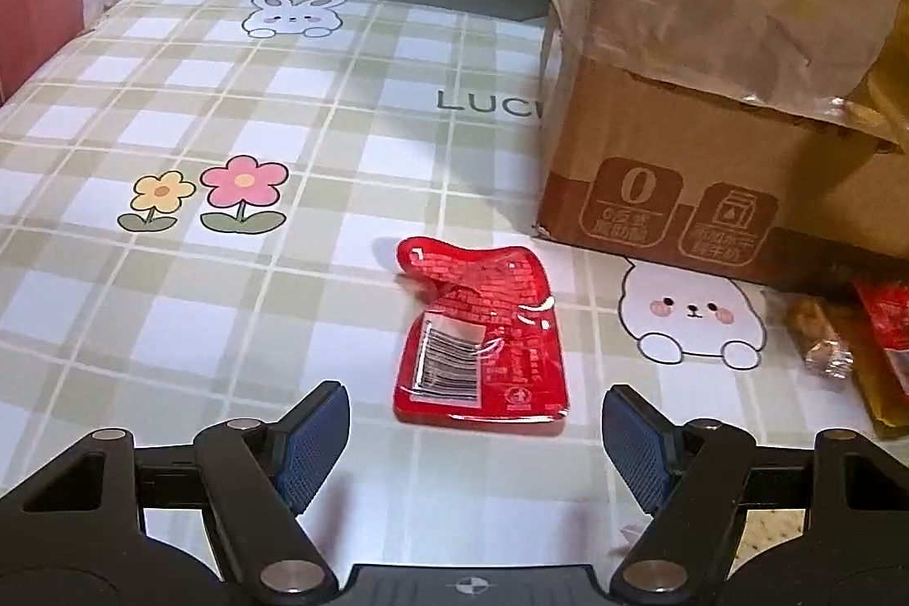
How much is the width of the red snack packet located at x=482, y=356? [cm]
Approx. 5.3 cm.
